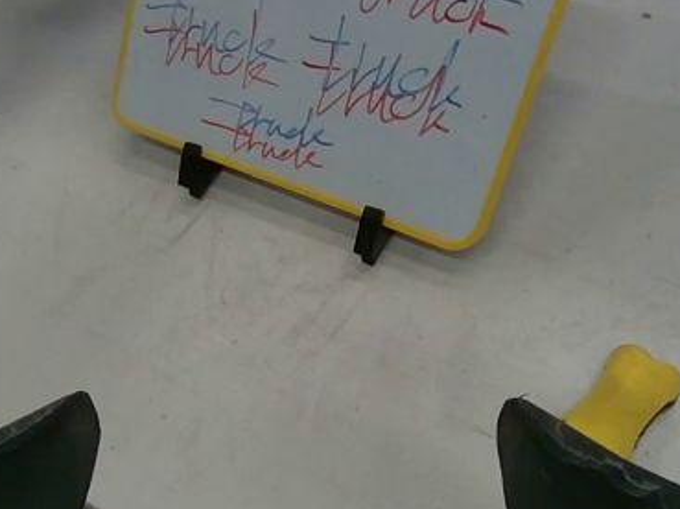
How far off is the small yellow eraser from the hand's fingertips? 11.4 inches
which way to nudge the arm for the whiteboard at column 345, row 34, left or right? right
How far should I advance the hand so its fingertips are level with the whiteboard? 13.4 inches
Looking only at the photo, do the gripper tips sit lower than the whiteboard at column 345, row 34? yes
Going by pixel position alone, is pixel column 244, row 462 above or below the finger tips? below
